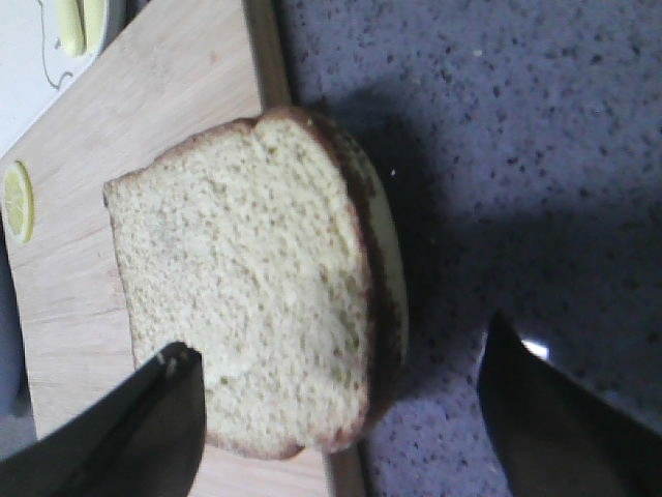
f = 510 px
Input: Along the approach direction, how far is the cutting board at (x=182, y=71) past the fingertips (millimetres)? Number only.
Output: 131
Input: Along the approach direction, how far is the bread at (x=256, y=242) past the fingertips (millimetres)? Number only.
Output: 55
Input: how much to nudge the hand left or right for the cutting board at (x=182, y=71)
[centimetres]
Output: left: 6.6
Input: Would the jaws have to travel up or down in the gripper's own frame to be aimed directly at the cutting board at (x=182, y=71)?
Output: up
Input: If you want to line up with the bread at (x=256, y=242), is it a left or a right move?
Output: left
